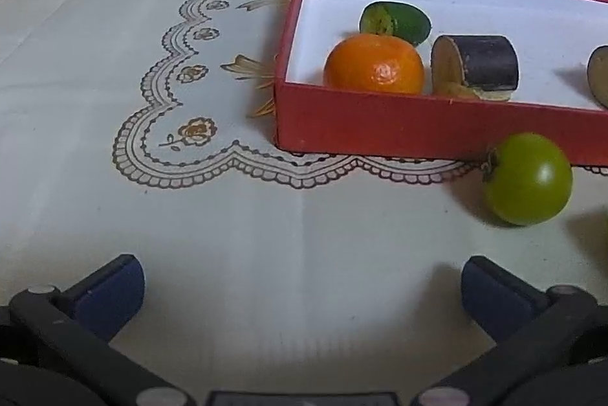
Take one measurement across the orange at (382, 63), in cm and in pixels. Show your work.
Actual span ~ 4.3 cm
Endpoints: (327, 59), (423, 66)
Span in pixels = sqrt((423 - 327)**2 + (66 - 59)**2) = 96 px
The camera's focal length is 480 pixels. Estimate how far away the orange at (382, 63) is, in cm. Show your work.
Distance from the camera = focal length * actual span / span in pixels = 480 * 4.3 / 96 = 21.5 cm
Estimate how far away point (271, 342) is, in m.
0.134
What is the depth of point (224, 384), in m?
0.123
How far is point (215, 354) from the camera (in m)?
0.131
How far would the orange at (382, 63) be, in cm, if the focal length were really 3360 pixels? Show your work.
Distance from the camera = focal length * actual span / span in pixels = 3360 * 4.3 / 96 = 150.5 cm
